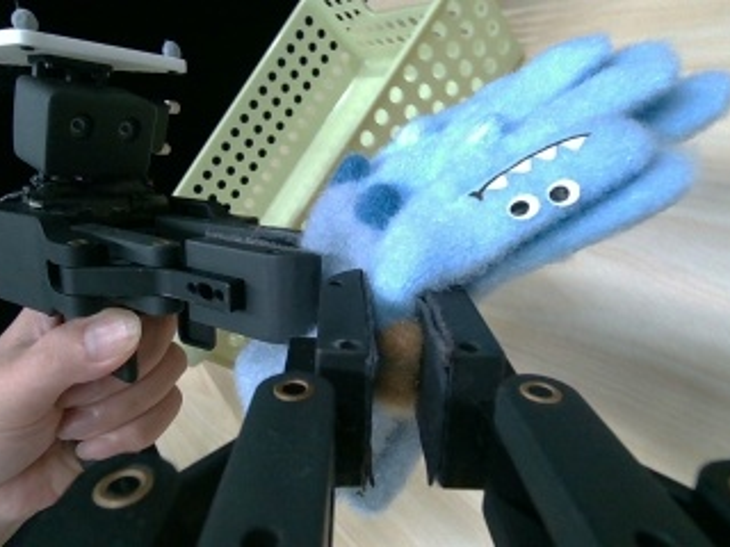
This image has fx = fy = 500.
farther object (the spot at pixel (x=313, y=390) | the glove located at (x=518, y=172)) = glove located at (x=518, y=172)
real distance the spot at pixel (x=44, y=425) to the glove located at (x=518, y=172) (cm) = 16.4
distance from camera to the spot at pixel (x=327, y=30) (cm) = 44.7
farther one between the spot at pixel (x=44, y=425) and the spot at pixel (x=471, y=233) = spot at pixel (x=44, y=425)
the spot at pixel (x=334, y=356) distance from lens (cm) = 7.1
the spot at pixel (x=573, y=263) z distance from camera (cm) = 24.1
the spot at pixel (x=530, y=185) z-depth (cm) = 9.0
